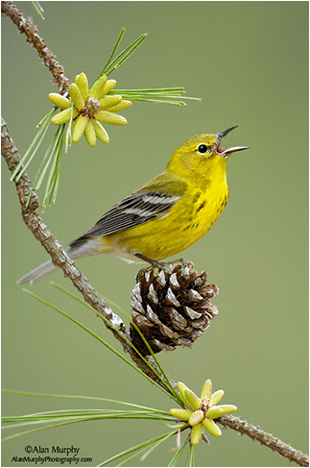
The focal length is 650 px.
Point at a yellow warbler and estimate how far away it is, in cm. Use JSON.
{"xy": [161, 209], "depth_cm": 31.2}
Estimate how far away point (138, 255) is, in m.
0.297
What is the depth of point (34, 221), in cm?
23.9
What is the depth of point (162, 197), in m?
0.317
